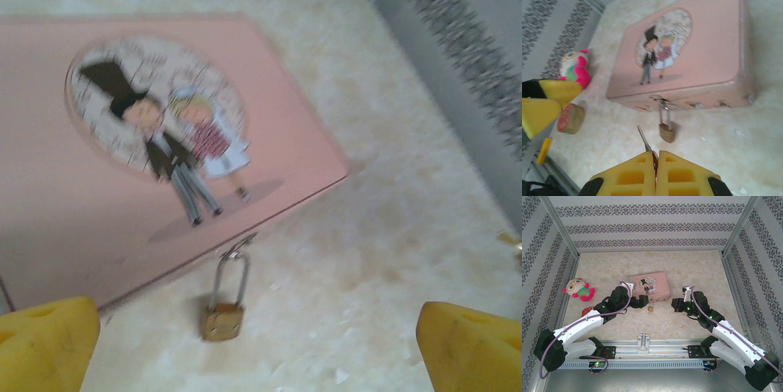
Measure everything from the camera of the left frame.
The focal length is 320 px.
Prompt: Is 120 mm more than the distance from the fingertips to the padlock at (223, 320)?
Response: No

